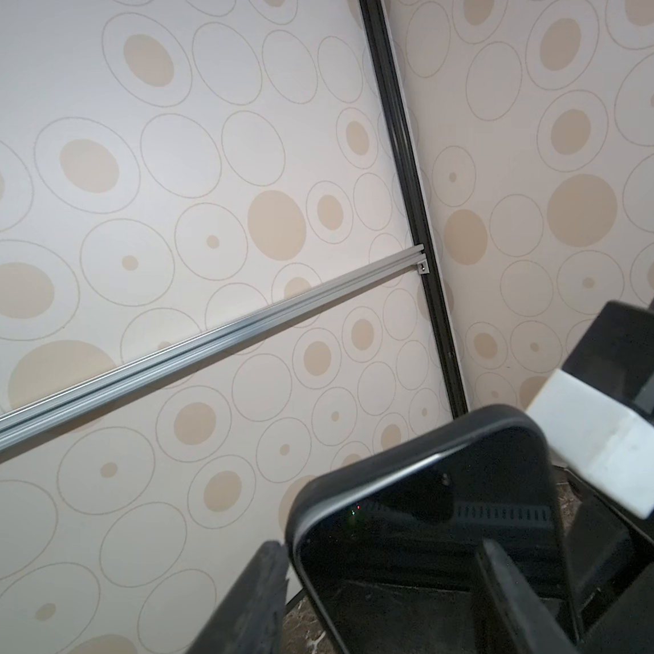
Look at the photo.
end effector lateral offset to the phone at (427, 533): Right by 1.4cm.
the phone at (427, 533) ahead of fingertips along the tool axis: 0.8cm.
